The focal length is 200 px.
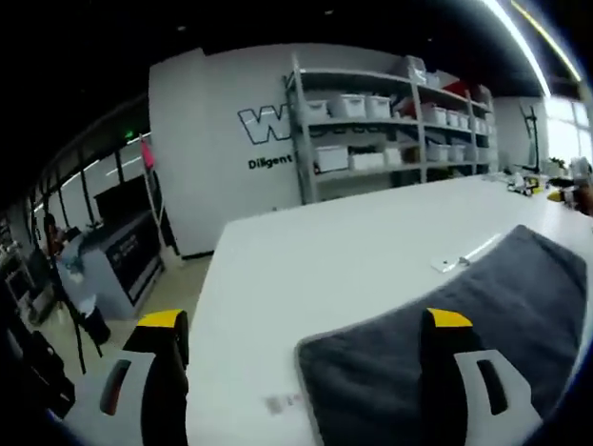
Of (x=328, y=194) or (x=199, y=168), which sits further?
(x=328, y=194)

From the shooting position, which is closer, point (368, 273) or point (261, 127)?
point (368, 273)

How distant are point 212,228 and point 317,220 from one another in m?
1.95

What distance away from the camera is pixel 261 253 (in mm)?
503

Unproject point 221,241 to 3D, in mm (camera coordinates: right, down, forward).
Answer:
(-240, 59, 616)

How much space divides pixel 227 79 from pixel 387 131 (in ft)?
7.51

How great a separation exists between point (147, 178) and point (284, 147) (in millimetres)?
1649

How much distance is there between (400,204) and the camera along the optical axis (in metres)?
0.68

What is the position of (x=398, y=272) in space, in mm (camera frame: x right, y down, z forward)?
(186, 90, 332)

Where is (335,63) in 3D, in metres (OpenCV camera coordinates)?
(0.517, -2.184, 2.107)

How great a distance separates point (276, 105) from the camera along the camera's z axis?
2156mm

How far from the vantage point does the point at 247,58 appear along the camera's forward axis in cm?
188.2

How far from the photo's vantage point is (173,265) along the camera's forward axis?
2095 mm

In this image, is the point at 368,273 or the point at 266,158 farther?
the point at 266,158

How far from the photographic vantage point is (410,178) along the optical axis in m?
2.68

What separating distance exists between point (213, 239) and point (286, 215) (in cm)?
185.8

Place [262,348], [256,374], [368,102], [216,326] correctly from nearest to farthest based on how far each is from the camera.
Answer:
[256,374] → [262,348] → [216,326] → [368,102]

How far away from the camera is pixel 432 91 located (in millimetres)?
1916

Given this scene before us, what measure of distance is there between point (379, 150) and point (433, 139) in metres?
1.42

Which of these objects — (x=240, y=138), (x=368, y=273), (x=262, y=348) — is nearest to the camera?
(x=262, y=348)

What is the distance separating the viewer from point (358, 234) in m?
0.51

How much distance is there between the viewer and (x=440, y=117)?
6.650 feet

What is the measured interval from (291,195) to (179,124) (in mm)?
1637
